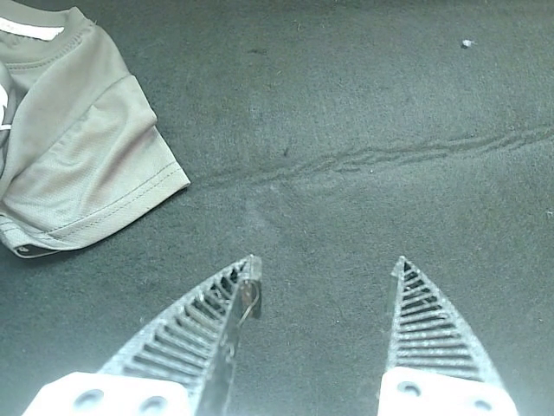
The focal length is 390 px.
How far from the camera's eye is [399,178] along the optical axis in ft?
0.968

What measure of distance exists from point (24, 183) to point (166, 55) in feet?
0.439

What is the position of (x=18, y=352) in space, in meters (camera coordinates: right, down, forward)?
(-0.144, 0.085, 0.223)

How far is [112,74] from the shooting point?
270mm

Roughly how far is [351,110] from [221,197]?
0.404 feet

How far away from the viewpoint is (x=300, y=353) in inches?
9.76

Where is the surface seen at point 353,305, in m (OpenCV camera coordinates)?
(0.054, 0.068, 0.262)

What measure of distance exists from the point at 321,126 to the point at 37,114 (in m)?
0.190

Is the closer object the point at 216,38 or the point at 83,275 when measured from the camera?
the point at 83,275

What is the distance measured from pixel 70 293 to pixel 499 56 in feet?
1.268

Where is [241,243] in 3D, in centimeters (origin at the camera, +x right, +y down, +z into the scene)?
(-2.0, 2.7, 26.0)

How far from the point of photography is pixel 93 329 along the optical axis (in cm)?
23.2

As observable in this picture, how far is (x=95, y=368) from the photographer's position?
226 millimetres

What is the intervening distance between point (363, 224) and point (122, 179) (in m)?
0.166

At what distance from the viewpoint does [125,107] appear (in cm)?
26.2

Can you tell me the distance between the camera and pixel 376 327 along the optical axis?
0.260 meters

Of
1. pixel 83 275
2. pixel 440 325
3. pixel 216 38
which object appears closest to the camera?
pixel 440 325

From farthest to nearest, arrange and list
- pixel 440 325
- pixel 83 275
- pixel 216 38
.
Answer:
pixel 216 38 > pixel 83 275 > pixel 440 325

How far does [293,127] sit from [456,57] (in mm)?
166

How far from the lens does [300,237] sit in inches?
10.60

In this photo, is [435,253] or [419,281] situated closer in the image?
[419,281]

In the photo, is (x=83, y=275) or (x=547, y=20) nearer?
(x=83, y=275)

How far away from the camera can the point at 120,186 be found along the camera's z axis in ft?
0.828
